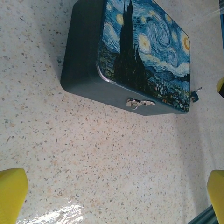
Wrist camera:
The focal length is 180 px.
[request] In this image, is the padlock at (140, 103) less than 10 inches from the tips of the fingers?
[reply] yep
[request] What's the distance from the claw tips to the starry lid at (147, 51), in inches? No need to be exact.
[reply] 6
